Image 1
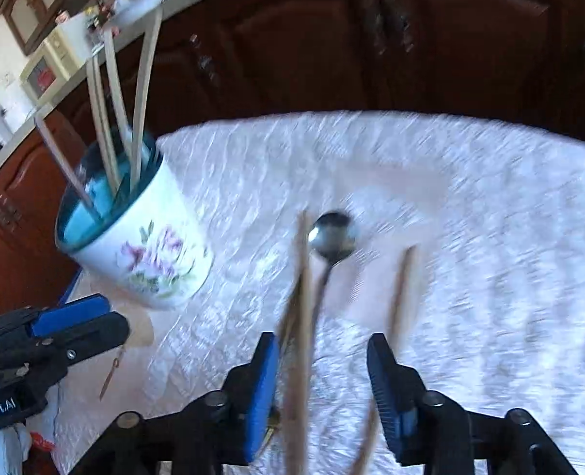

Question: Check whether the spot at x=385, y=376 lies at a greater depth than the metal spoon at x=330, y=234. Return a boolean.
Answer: false

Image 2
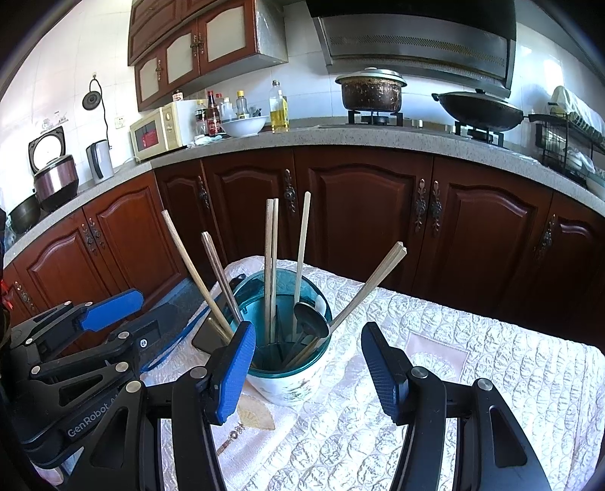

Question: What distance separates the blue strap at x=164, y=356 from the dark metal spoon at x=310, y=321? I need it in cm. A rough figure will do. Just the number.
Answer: 30

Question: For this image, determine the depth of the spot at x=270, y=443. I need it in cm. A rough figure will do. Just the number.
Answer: 22

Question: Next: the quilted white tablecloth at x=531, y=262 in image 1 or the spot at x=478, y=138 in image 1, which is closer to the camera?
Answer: quilted white tablecloth at x=531, y=262 in image 1

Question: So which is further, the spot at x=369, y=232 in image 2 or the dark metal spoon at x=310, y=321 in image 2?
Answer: spot at x=369, y=232 in image 2

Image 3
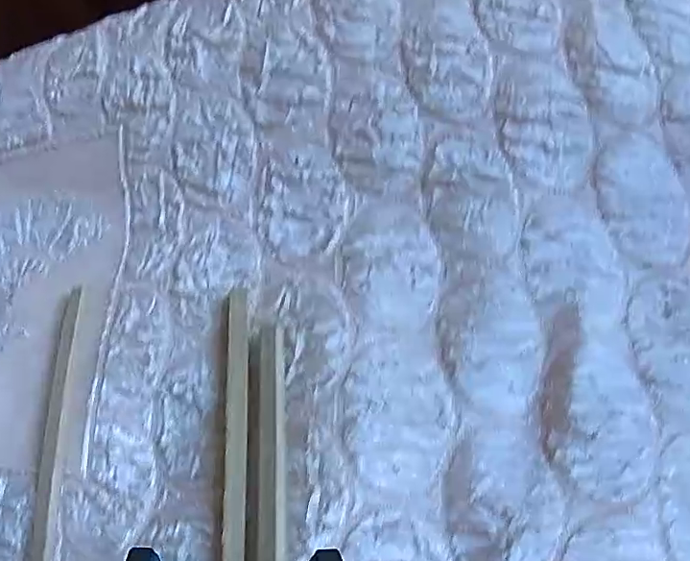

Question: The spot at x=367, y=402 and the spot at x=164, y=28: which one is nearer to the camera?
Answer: spot at x=367, y=402

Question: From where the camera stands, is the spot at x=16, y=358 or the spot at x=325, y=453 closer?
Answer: spot at x=325, y=453

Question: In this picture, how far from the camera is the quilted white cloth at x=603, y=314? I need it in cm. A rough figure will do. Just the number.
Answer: 16

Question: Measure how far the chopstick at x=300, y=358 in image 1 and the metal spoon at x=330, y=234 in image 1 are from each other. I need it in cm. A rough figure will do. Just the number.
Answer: 10

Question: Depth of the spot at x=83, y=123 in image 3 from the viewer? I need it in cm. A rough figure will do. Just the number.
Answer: 21

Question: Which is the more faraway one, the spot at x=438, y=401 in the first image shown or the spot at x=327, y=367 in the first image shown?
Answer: spot at x=327, y=367 in the first image shown

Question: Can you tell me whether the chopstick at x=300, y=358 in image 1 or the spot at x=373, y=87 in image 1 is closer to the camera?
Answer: chopstick at x=300, y=358 in image 1

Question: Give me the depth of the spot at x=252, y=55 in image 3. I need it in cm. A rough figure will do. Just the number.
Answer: 20

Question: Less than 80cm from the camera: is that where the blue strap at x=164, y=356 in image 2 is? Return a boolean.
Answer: true

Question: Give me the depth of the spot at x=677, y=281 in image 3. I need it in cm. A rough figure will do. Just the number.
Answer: 16

